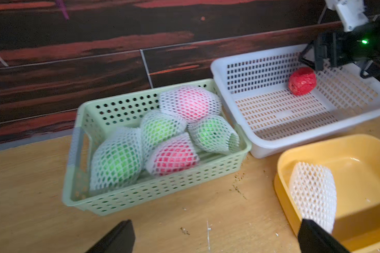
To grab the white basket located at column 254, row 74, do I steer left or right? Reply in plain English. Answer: With the gripper as reference, the white basket located at column 254, row 74 sits to the right.
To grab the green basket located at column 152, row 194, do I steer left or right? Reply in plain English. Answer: With the gripper as reference, the green basket located at column 152, row 194 sits to the left.
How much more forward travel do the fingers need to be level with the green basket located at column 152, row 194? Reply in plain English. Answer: Along the tool axis, the green basket located at column 152, row 194 sits beyond the tool tip by 16 cm.
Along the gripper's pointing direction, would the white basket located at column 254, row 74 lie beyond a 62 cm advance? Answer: no
